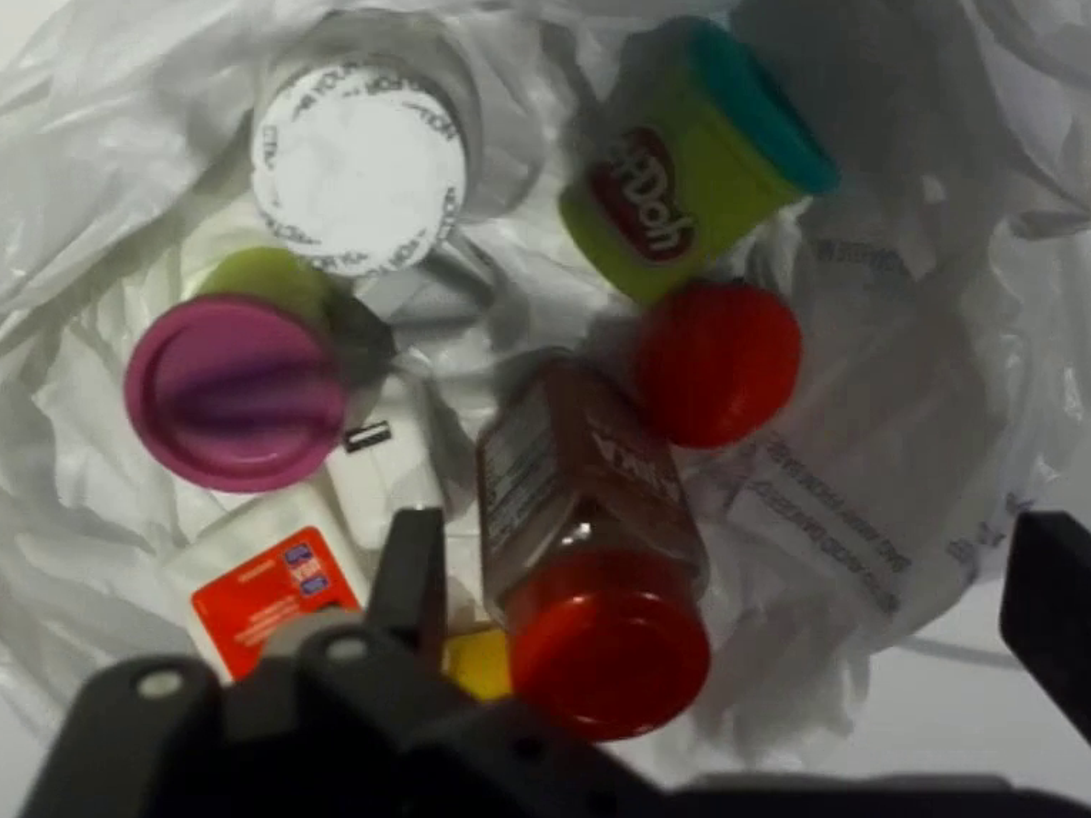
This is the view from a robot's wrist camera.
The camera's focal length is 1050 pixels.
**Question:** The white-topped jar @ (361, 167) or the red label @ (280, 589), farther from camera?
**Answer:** red label

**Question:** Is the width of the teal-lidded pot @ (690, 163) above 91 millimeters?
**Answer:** no

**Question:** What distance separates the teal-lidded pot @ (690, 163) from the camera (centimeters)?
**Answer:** 23.6

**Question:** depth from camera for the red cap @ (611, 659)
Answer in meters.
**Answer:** 0.222

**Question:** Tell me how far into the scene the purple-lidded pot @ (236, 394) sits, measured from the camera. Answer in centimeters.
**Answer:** 24.8

